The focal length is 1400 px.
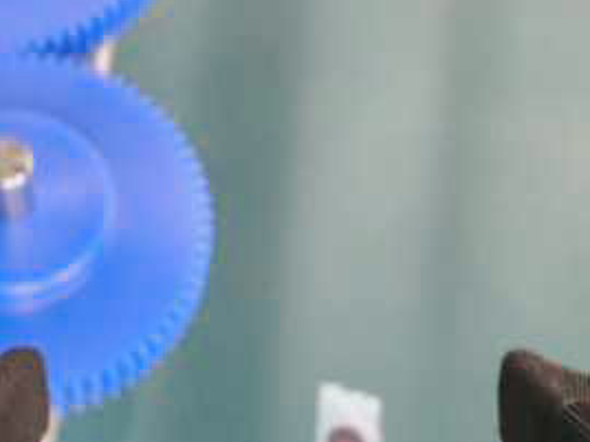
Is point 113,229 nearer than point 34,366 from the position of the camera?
No

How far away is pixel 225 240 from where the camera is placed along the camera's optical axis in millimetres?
419

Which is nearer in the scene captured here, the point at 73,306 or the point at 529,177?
the point at 73,306

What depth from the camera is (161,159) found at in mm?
361

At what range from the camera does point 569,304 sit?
422 millimetres

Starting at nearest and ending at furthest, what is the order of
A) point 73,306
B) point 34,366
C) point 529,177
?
point 34,366, point 73,306, point 529,177

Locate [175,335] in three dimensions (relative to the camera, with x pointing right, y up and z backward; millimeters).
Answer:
(-29, -28, -342)

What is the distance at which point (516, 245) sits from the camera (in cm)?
43.3

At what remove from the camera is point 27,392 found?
0.15 m

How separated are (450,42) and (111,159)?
16.1 cm

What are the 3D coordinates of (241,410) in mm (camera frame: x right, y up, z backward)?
(-15, -52, -386)

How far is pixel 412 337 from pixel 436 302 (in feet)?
0.05

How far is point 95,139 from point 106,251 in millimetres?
33

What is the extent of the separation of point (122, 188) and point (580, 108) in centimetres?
18.2

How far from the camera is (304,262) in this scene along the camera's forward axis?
41.7cm

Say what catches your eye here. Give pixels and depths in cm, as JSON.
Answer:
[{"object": "grey shaft", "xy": [5, 170], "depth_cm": 32.5}]

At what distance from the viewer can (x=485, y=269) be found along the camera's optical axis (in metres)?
0.43

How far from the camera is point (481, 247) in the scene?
1.412ft
